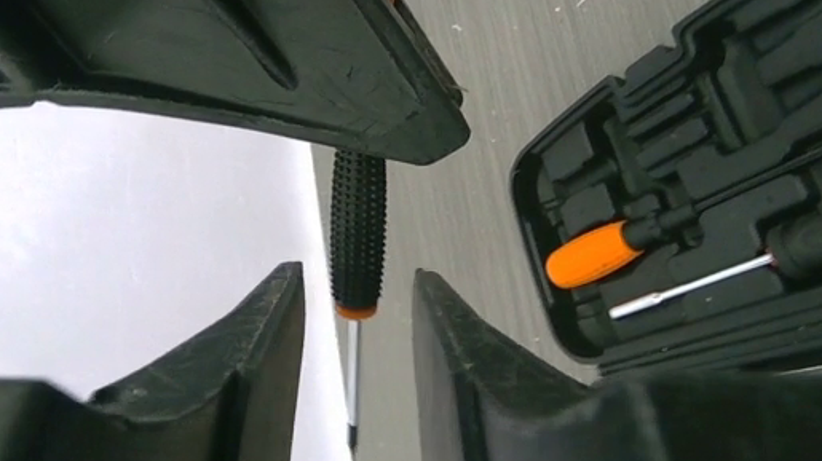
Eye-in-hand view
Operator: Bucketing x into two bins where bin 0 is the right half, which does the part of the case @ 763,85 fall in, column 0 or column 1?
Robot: column 0
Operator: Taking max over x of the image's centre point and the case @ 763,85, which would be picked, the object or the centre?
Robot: the object
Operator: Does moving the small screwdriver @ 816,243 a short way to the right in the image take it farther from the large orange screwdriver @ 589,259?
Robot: yes
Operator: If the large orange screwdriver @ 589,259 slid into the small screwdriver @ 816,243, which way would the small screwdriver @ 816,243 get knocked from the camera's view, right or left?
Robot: right
